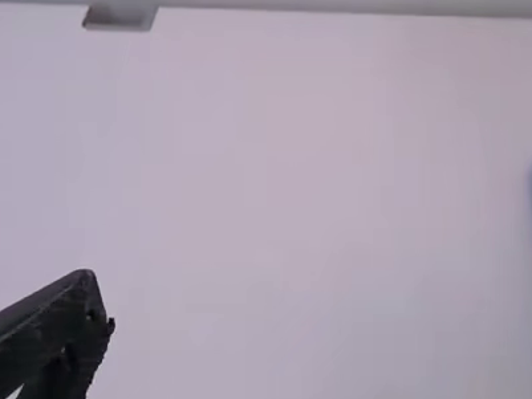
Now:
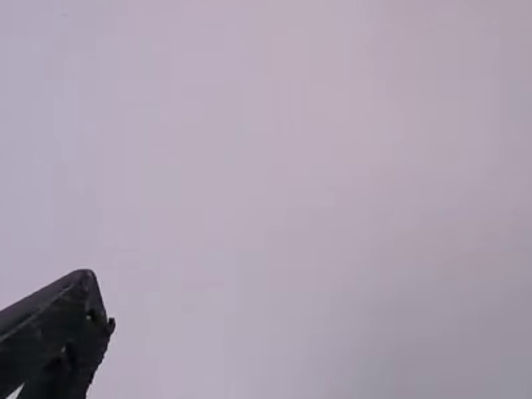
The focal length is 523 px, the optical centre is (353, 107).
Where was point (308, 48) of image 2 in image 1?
[309, 124]
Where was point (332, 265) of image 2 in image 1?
[322, 315]
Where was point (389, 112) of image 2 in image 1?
[377, 182]
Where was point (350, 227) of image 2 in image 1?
[339, 281]
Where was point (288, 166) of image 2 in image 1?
[287, 225]
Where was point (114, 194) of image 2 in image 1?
[133, 243]
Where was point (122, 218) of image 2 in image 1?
[139, 264]
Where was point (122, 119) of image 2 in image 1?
[144, 178]
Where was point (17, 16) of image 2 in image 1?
[57, 82]
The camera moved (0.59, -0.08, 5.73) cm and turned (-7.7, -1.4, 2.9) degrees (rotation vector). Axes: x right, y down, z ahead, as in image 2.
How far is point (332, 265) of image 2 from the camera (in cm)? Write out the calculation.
Same point in image 1: (322, 315)
Lens distortion: small
With the camera's turn undone = (322, 315) rotated by (7.7, 1.4, -2.9) degrees = (344, 238)
Disparity in y = 238 - 265 = -27 px
Pixels from centre = 238 - 107 = 131 px
Depth = (focal length · move down - pixels from centre · move ahead) / disparity = (523 · (-0.08) - 131 · 5.73) / (-27) = (-41.84 - 750.63) / (-27) = -792.47 / (-27) = 29.4 cm
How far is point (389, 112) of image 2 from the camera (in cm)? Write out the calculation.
Same point in image 1: (377, 182)
Lens distortion: small
With the camera's turn undone = (377, 182) rotated by (7.7, 1.4, -2.9) degrees = (391, 110)
Disparity in x = 391 - 389 = 2 px, too small to triangulate
Estimated depth ≈ 33.2 cm
